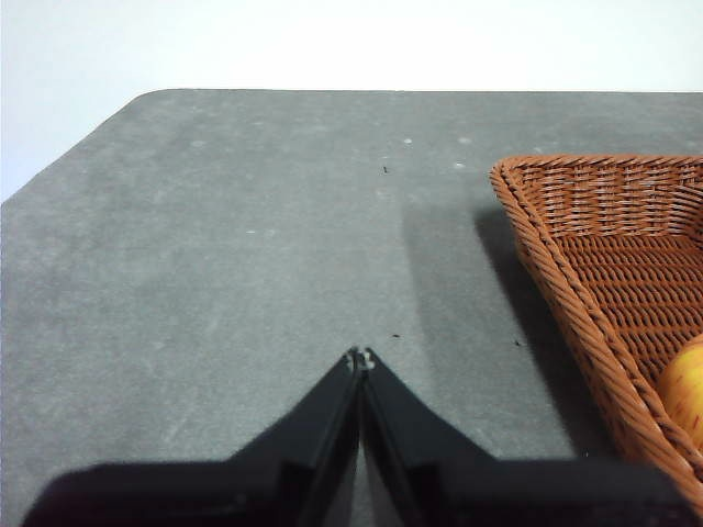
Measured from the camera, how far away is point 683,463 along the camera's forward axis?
0.168m

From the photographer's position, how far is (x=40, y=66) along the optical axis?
66.9 centimetres

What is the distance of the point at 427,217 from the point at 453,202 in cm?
3.8

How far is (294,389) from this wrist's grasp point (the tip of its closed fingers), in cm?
14.3

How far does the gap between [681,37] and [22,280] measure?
0.824 m

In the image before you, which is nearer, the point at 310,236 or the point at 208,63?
the point at 310,236

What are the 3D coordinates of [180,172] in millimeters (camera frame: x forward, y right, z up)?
(482, -173, 88)

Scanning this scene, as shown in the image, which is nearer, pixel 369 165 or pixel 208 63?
pixel 369 165

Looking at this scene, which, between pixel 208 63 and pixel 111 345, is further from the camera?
pixel 208 63

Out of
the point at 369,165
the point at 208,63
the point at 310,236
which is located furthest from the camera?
the point at 208,63

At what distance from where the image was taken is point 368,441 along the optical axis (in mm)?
110

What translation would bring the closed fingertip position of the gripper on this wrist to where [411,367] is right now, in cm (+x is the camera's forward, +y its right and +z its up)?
(14.8, 2.9, -3.1)

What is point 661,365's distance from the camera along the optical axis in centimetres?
27.1

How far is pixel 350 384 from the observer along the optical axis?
109 millimetres

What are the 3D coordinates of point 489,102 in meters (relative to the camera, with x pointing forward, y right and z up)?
(0.682, 0.177, 0.221)

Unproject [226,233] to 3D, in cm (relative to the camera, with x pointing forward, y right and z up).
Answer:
(39.3, -10.5, 2.4)

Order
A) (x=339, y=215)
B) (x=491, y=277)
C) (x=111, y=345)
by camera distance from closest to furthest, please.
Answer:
(x=111, y=345)
(x=491, y=277)
(x=339, y=215)

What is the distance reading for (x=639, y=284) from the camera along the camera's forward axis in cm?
33.1

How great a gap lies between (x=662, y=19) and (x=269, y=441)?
80.8 centimetres

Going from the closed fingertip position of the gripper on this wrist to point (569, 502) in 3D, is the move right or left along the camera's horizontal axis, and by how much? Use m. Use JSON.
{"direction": "right", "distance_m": 0.022}

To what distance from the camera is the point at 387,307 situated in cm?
32.2

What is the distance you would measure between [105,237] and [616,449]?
14.36 inches

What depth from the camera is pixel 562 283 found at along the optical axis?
24.4cm

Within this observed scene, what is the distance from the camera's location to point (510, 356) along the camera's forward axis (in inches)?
11.39

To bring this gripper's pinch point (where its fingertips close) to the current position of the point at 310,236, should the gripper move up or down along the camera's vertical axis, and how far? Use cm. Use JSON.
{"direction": "up", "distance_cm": 4.9}

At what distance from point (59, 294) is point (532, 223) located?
302 mm

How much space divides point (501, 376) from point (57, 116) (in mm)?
715
